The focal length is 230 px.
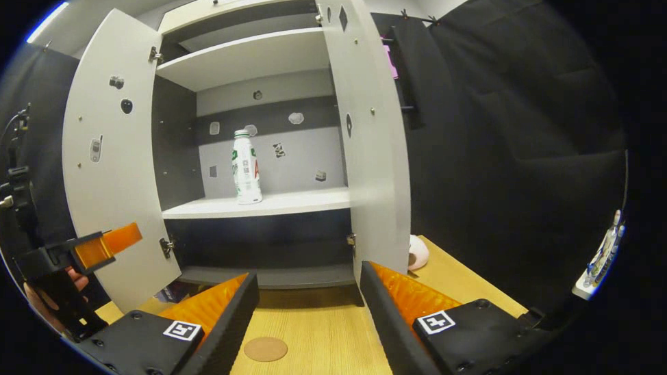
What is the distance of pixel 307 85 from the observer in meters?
0.671

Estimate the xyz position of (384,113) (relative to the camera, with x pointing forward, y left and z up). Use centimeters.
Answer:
(18.3, -4.8, 7.4)

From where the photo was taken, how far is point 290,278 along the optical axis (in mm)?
496

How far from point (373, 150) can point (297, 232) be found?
58.2cm

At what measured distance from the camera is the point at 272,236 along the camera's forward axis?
2.464 ft

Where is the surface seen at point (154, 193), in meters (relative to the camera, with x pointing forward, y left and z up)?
(0.423, 0.453, -0.024)

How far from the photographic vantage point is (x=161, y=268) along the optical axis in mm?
396

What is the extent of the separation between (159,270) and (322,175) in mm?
599

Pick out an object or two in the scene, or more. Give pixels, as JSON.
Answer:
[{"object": "table", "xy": [313, 356]}]

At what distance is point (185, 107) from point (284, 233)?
622mm

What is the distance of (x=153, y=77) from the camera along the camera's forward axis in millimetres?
374

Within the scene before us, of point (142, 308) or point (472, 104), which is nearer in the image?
point (142, 308)

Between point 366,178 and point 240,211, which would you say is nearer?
point 366,178

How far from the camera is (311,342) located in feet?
1.294

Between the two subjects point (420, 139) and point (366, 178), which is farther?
point (420, 139)

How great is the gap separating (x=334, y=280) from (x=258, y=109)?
2.124ft

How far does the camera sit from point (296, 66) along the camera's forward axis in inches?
22.85

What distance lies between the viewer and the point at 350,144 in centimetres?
36.8
